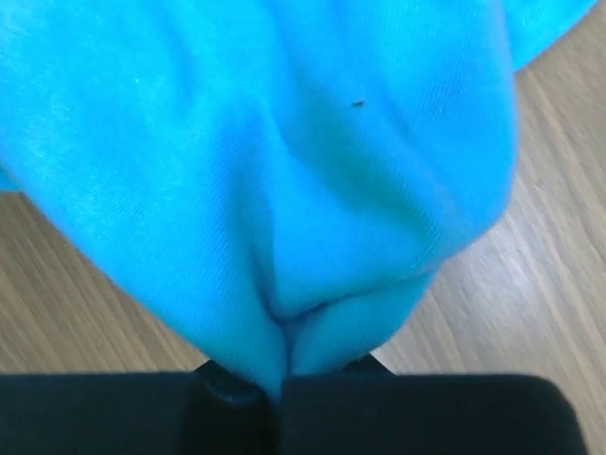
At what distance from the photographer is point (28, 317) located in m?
0.227

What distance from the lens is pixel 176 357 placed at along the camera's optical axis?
22.1 centimetres

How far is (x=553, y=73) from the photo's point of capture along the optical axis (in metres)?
0.167

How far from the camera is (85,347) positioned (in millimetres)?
227

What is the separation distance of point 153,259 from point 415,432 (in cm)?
7.7

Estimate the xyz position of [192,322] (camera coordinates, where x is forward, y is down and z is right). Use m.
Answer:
(0.093, 0.018, -0.021)

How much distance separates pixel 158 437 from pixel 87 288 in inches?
8.12

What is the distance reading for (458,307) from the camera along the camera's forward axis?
0.195 meters

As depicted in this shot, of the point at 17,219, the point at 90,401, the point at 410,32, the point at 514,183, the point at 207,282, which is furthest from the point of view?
the point at 17,219

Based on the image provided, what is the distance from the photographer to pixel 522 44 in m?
0.159

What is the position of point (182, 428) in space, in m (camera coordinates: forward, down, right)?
(0.036, 0.015, -0.009)

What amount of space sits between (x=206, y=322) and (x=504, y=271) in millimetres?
138

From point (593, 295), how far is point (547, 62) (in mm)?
93

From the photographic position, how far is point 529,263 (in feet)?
0.610

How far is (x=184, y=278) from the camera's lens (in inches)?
3.77

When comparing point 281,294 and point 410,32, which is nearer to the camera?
point 281,294

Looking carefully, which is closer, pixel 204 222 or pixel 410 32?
pixel 204 222

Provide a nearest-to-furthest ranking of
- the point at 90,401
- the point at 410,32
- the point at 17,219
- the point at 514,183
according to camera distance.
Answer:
the point at 90,401, the point at 410,32, the point at 514,183, the point at 17,219

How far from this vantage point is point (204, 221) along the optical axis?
0.332 feet

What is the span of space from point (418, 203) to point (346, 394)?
0.246ft

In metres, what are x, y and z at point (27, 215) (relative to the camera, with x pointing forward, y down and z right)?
(0.214, -0.005, -0.122)

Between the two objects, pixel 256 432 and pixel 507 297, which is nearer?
pixel 256 432

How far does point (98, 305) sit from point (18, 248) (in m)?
0.044
